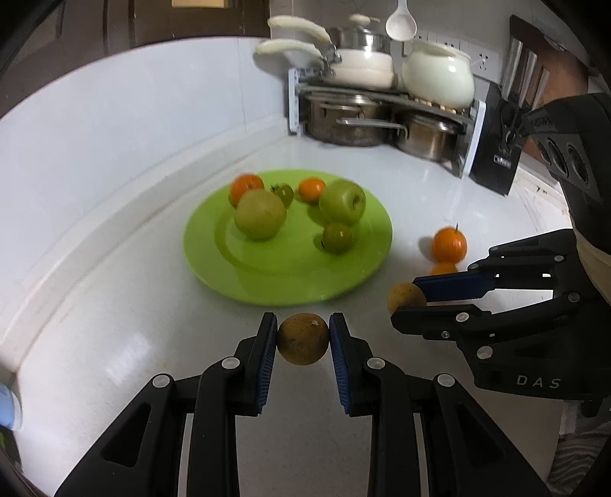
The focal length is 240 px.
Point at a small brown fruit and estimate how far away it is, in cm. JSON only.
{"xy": [303, 339], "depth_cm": 11.0}
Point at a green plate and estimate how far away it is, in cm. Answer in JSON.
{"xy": [244, 283], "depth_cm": 18.9}
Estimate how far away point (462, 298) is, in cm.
12.9
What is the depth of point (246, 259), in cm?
22.2
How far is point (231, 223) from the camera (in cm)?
25.8
